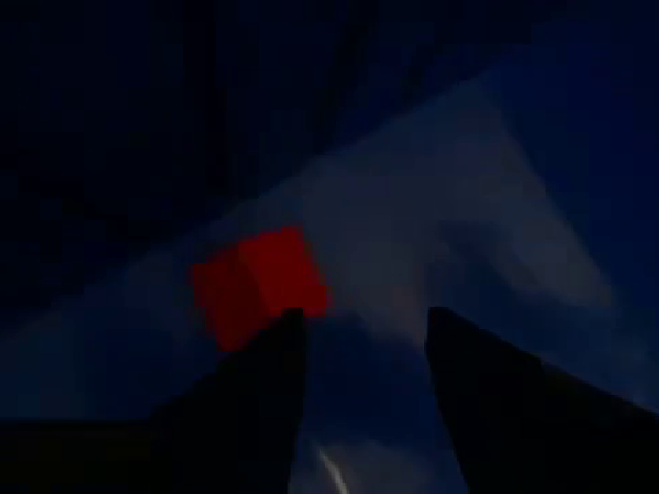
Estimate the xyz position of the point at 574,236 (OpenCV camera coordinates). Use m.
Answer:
(0.096, -0.004, 0.173)

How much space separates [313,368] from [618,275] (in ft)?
0.405

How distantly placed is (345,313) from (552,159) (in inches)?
4.11

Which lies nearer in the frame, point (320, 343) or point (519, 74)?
point (320, 343)

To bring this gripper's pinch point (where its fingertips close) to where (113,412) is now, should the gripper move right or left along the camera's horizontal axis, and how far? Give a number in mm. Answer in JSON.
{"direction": "left", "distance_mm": 76}

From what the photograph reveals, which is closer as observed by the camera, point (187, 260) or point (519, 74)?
point (187, 260)

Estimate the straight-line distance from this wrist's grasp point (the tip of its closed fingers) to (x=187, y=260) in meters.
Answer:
0.067

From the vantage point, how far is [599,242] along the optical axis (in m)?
0.173

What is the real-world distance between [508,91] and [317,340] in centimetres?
12.6

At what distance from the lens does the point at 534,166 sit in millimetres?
176

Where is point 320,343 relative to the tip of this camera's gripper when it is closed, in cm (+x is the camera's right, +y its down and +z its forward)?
(-1.3, 1.3, 4.2)

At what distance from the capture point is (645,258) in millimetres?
172

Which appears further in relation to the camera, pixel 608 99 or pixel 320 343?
pixel 608 99

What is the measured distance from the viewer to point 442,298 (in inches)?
6.38

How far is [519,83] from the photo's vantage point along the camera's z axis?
0.592 feet

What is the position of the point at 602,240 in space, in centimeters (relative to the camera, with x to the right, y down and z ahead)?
(10.7, -0.2, 17.3)

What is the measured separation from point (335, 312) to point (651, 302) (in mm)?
123

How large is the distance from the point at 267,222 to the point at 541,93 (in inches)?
4.88

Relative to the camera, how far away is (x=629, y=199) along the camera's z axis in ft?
0.577

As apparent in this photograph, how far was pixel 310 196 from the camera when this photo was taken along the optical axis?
15.7cm

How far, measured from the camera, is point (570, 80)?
18.1 centimetres

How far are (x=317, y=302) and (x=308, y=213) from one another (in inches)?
1.57

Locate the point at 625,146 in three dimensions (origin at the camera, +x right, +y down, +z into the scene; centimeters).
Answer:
(11.9, -4.1, 17.8)

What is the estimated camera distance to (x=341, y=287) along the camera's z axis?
0.156 m
